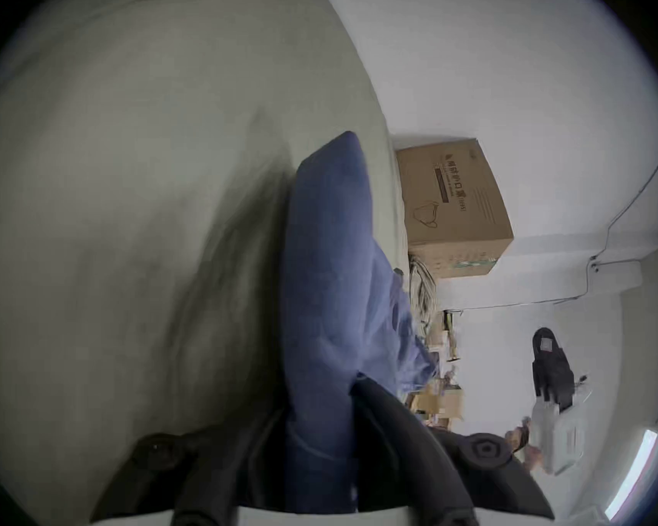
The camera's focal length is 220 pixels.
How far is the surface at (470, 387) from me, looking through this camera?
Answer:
I'd estimate 97.4 inches.
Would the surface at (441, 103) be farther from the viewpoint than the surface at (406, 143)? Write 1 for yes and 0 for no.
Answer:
0
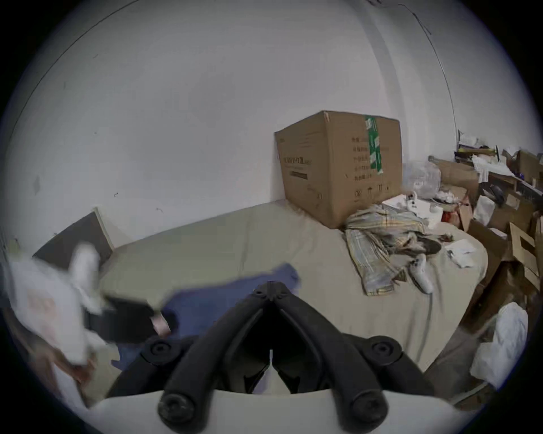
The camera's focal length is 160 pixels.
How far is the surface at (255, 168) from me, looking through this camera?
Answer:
I'd estimate 42.7 inches.
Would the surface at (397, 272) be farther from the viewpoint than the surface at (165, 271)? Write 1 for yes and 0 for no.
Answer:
0
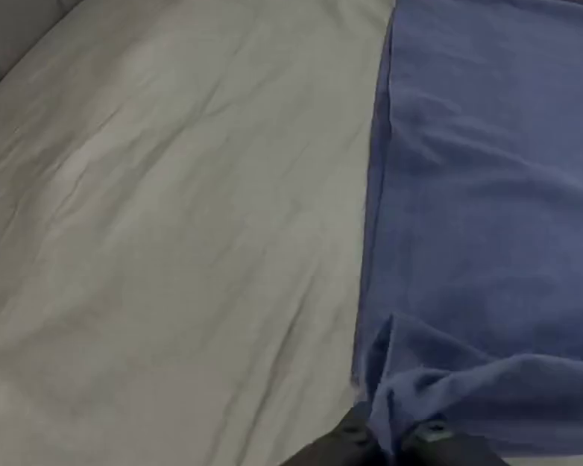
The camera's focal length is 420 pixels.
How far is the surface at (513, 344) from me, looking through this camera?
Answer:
I'd estimate 6.6 inches.
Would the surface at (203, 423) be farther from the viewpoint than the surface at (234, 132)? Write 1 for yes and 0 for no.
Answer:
0
